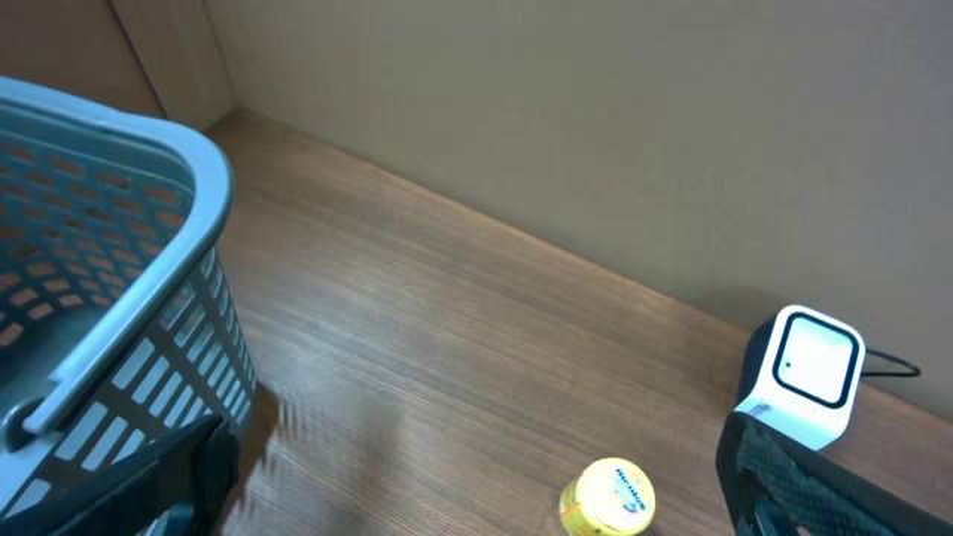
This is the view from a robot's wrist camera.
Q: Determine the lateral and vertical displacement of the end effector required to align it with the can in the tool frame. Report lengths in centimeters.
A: Right: 9.8 centimeters / down: 24.2 centimeters
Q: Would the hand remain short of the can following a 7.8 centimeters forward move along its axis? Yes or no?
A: Yes
